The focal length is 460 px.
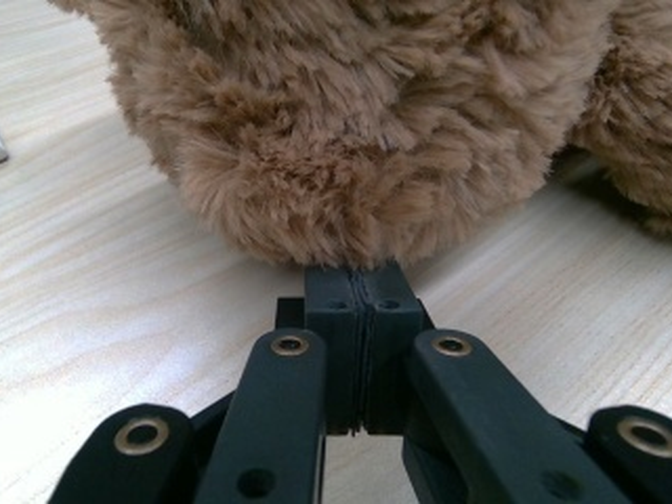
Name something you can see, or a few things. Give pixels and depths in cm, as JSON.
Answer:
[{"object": "fur", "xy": [353, 124], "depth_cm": 9.0}]

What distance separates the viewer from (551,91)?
95 millimetres

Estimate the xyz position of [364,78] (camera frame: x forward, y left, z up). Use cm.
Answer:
(8.8, -0.5, 3.3)

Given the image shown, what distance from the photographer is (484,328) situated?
5.43 inches

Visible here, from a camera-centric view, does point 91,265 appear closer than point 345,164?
No

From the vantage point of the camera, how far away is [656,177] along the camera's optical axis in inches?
5.82

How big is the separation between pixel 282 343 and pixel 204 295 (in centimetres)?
7.5

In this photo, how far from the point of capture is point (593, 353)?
13.3 cm

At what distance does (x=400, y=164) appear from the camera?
0.09m

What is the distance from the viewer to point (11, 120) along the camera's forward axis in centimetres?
20.2

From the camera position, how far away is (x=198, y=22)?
8.3 cm

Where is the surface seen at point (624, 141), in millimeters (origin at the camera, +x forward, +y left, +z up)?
(147, -89, 34)

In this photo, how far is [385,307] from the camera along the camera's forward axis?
0.08m

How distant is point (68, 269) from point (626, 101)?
7.18 inches

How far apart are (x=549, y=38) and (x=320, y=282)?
6.4 centimetres

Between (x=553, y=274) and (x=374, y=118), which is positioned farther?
(x=553, y=274)

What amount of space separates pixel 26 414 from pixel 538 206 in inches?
6.99
